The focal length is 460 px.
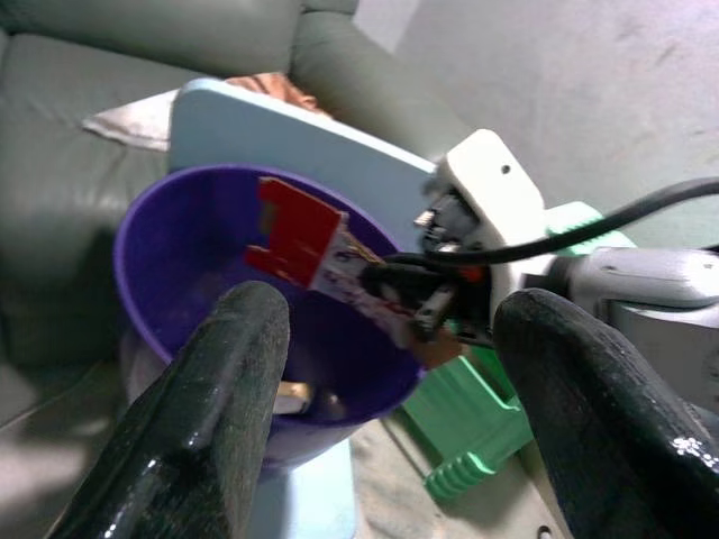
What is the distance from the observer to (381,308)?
13.15 inches

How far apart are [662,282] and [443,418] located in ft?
2.636

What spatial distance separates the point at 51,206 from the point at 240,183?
250 mm

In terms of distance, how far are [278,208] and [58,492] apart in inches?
25.83

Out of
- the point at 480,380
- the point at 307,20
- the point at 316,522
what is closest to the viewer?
the point at 316,522

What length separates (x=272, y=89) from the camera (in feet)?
2.942

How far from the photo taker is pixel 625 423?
61 mm

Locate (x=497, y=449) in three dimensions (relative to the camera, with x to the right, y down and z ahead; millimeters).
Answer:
(255, 350, 872)

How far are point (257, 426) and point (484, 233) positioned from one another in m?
0.154

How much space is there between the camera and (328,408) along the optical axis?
21.29 inches

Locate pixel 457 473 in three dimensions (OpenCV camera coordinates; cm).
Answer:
(19.2, 42.2, 93.1)

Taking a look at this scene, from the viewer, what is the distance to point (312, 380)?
577 millimetres

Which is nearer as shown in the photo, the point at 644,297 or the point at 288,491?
the point at 644,297

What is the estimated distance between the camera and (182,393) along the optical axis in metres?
0.062

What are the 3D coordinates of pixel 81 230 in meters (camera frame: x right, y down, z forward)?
(-0.341, -0.044, 0.547)

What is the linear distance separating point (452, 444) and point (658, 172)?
70.1 centimetres

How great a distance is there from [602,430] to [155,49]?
101.6 cm

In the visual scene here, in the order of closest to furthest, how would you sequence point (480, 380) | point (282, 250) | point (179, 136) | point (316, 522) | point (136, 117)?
point (282, 250) < point (179, 136) < point (316, 522) < point (136, 117) < point (480, 380)

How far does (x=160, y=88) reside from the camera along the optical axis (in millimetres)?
816

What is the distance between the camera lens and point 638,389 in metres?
0.064

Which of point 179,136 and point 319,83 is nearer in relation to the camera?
point 179,136

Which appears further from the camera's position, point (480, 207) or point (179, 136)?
point (179, 136)

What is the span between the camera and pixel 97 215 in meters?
0.555
